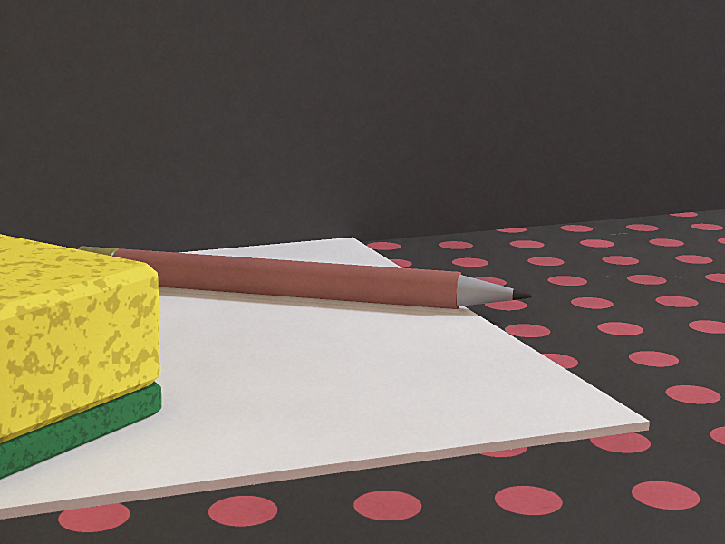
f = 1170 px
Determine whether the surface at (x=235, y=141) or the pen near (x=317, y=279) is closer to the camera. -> The pen near (x=317, y=279).
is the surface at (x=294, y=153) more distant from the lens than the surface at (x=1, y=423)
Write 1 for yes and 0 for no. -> 1
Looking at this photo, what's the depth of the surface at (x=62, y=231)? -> 35.0 cm.
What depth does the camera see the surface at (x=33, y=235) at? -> 34.6 cm.
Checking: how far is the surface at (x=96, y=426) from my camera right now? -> 21.7 cm.
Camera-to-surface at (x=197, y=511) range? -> 19.4 cm.
